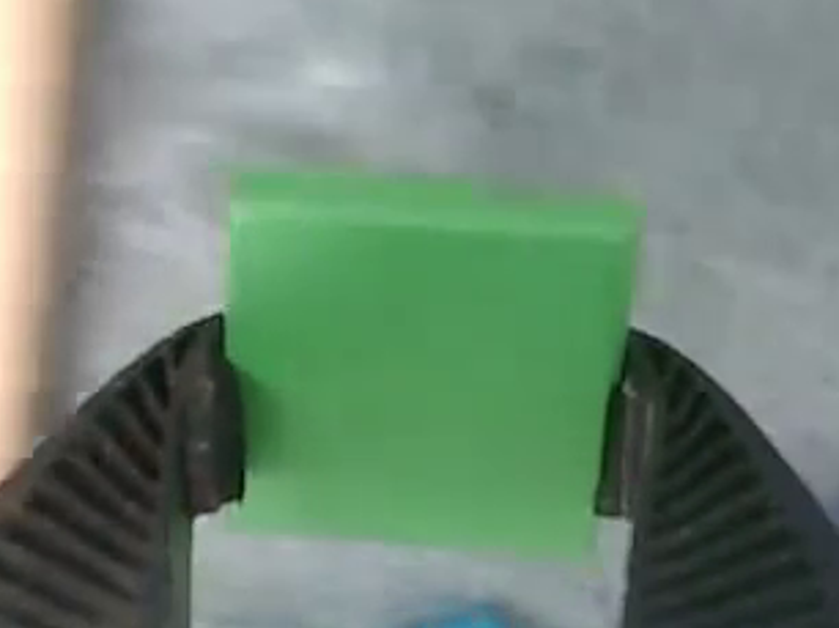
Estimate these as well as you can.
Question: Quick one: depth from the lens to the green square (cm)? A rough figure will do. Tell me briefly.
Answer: I'd say 12 cm.

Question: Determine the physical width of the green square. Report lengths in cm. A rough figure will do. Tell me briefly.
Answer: Probably around 4 cm.

